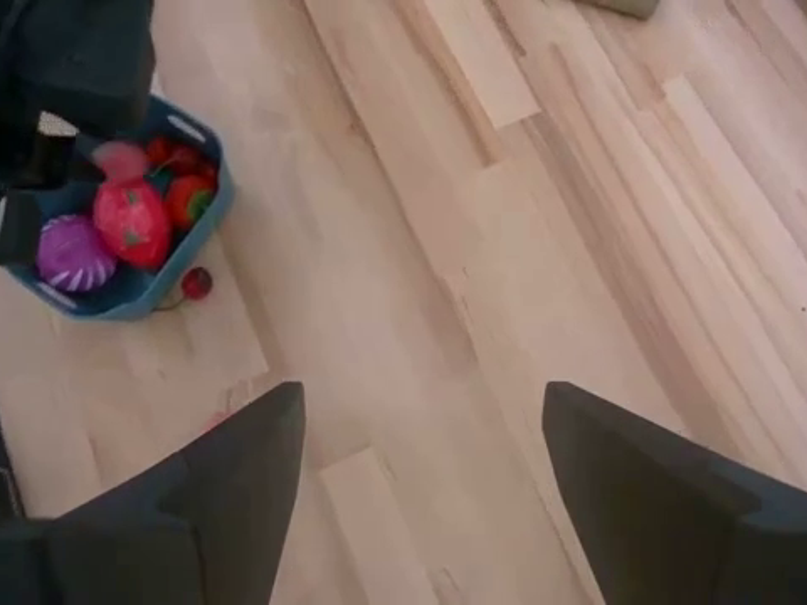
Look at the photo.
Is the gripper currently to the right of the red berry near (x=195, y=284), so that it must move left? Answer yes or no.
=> yes
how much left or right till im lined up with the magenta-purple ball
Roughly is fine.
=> left: 219 mm
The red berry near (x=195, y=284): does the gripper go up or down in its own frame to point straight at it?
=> down
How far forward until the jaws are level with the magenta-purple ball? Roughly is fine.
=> 259 mm
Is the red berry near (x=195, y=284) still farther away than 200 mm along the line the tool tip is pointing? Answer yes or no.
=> yes
